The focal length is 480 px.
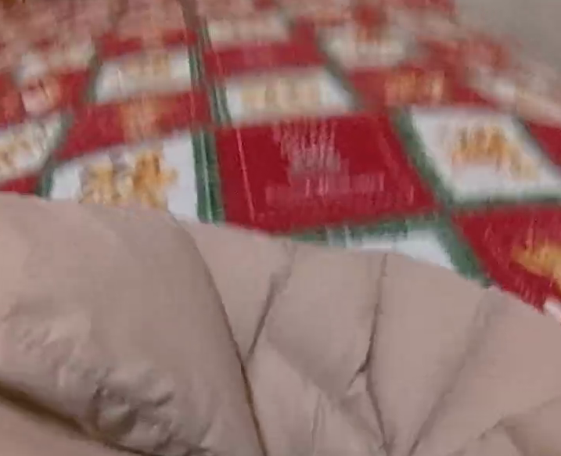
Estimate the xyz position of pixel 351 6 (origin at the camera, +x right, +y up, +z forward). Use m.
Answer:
(0.084, 0.273, 0.530)

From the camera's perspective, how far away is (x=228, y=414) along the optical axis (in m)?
0.099

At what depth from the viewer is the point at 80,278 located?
0.356 ft

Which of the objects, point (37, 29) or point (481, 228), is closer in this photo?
point (481, 228)

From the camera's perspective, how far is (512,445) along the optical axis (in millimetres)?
85

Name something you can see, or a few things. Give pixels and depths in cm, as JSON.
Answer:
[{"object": "jacket", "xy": [44, 314], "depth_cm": 9.8}]

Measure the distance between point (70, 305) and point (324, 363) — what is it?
0.064 m

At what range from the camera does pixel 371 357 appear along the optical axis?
0.381 ft

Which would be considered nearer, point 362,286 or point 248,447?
point 248,447

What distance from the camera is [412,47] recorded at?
0.398 metres

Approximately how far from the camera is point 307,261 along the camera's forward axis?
0.468 feet

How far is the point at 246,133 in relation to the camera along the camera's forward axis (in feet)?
0.827

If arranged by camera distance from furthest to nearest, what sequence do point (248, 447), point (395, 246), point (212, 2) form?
1. point (212, 2)
2. point (395, 246)
3. point (248, 447)

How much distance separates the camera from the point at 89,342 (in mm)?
95

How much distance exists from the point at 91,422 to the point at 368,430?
0.065 metres

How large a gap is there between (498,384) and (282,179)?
141 mm

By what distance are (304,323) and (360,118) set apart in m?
0.170

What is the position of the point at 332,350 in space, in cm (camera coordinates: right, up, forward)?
(1.4, -3.1, 12.0)
